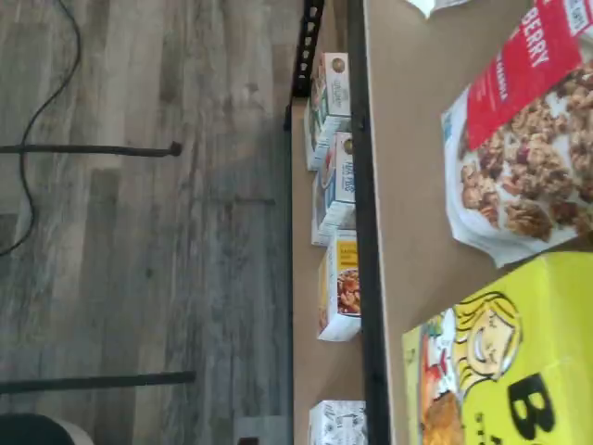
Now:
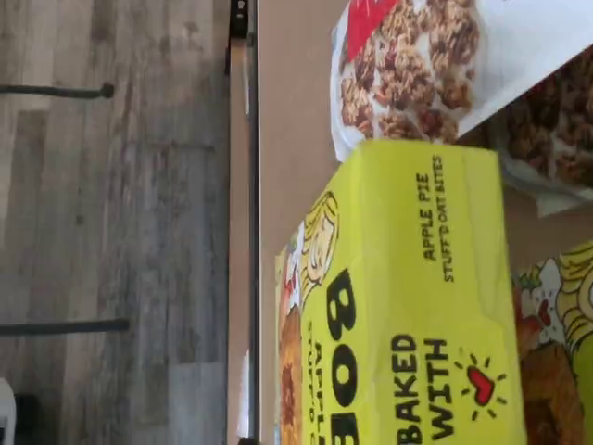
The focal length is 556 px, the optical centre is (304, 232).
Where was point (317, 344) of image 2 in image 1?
[494, 438]
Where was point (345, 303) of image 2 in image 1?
[539, 406]
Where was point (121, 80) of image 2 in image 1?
[188, 139]
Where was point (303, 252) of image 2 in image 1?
[457, 341]
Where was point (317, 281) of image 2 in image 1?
[488, 376]
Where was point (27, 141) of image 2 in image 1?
[100, 198]
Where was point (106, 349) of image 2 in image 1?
[173, 401]
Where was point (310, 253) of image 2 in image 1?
[472, 345]
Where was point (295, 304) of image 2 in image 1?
[448, 390]
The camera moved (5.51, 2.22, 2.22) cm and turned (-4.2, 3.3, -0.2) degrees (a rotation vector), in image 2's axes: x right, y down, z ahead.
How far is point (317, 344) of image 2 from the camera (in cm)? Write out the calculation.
Match in image 1: (494, 438)
Lens distortion: small
Without the rotation = (494, 438) rotated by (4.2, -3.3, 0.2) degrees = (454, 390)
Parallax in x = 454 - 317 = 137 px
Pixels from centre = 454 - 304 = 150 px
Depth = (focal length * move right - pixels from centre * move ahead) / parallax = (556 * 5.51 - 150 * 2.22) / 137 = (3063.56 - 333) / 137 = 2730.56 / 137 = 19.9 cm
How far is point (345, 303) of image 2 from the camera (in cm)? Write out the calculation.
Match in image 1: (539, 406)
Lens distortion: small
Without the rotation = (539, 406) rotated by (4.2, -3.3, 0.2) degrees = (497, 360)
Parallax in x = 497 - 345 = 152 px
Pixels from centre = 497 - 304 = 193 px
Depth = (focal length * move right - pixels from centre * move ahead) / parallax = (556 * 5.51 - 193 * 2.22) / 152 = (3063.56 - 428.46) / 152 = 2635.1 / 152 = 17.3 cm
